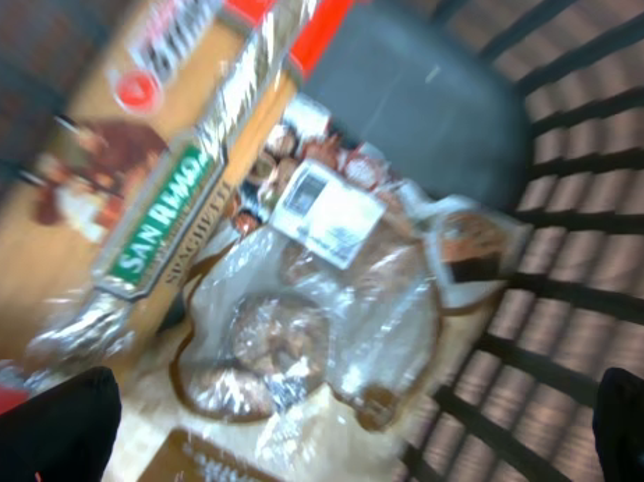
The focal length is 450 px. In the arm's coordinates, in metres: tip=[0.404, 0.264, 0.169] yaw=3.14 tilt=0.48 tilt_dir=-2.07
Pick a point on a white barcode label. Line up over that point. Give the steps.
White barcode label: pixel (326, 215)
Spot straight below the gripper: (280, 288)
Error right in the image: about 0.024 m
Error up in the image: about 0.037 m
Image right, in the arm's axes = (cos(yaw), sin(yaw)) = (cos(3.14), sin(3.14)) = (-1.000, 0.002)
Image up, in the arm's axes = (-sin(yaw), cos(yaw)) = (-0.002, -1.000)
Move = error right * image right + error up * image up = 0.024 * (-1.000, 0.002) + 0.037 * (-0.002, -1.000) = (-0.024, -0.037) m
Target = tip + move = (0.404, 0.264) + (-0.024, -0.037) = (0.380, 0.227) m
Length of the move = sqrt((-0.024)^2 + (-0.037)^2) = 0.044 m
Lined up already (within 0.02 m)? 0.044 >= 0.02, so no
